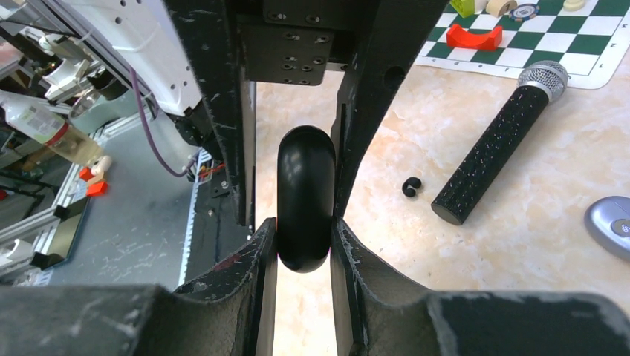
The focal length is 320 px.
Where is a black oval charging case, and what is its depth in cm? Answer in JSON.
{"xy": [305, 185], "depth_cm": 12.4}
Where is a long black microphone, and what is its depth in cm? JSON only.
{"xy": [498, 148], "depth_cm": 35.5}
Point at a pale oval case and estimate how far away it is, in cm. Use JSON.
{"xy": [613, 222], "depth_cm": 28.1}
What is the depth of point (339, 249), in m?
0.105
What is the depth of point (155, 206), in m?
0.615
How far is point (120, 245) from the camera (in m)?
0.594
